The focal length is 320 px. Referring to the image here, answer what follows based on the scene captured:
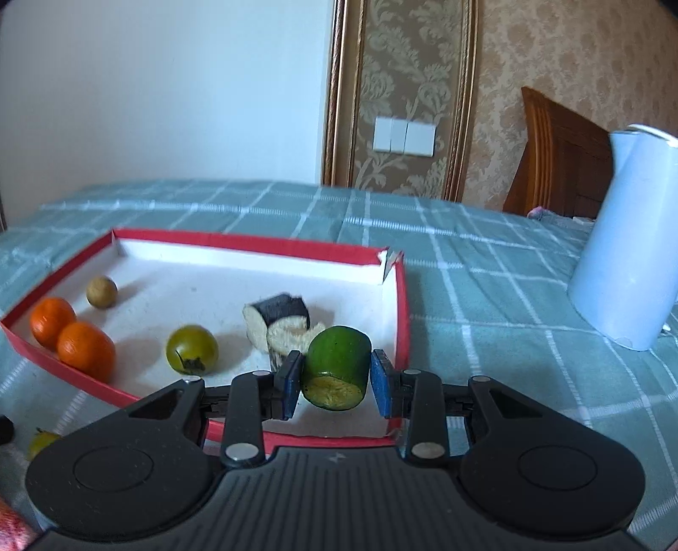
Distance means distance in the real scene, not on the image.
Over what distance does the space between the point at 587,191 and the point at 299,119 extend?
1041 millimetres

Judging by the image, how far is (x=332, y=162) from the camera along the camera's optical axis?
2.503 ft

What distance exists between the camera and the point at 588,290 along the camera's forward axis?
0.269 metres

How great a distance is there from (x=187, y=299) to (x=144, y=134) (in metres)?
0.772

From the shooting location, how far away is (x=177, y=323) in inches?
8.90

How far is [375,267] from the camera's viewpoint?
0.941 ft

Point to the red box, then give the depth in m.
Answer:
(401, 305), 0.218 m

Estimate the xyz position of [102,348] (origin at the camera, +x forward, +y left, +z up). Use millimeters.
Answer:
(155, 144, -41)

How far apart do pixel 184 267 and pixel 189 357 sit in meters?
0.152

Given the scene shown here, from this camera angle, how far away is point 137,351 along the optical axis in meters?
0.195

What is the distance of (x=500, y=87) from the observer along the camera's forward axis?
0.758m

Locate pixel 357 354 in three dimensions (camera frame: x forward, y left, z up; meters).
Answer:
(0.130, -0.009, -0.030)

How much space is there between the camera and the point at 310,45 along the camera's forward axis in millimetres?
666

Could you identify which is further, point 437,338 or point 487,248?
point 487,248

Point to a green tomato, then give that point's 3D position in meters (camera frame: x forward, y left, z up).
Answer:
(192, 350), at (0.172, 0.085, -0.040)

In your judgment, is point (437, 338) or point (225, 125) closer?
point (437, 338)

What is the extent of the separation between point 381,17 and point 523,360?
2.675ft

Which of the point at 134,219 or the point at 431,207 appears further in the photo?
the point at 431,207

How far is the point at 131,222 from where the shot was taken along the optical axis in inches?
15.84
